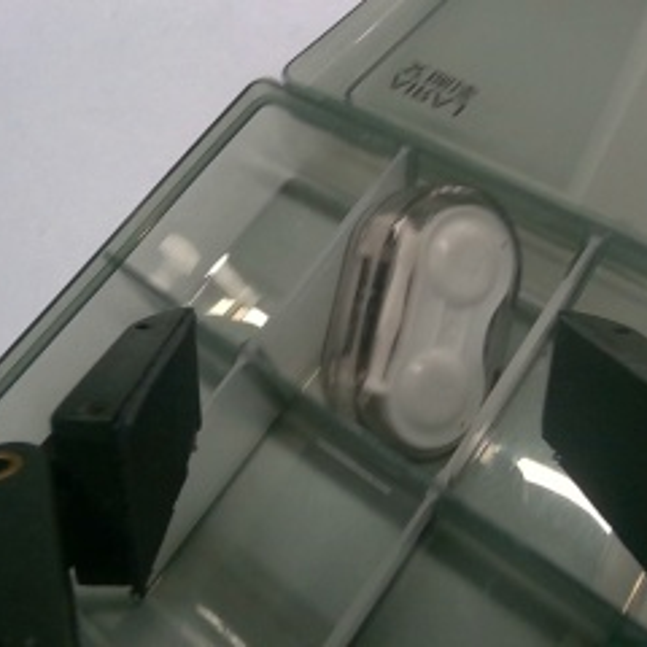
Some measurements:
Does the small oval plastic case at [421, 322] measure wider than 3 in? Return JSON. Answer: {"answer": false}
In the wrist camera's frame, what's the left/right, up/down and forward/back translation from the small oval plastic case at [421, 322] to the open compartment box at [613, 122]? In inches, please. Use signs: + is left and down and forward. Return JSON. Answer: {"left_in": -2.7, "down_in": -2.4, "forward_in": 1.9}
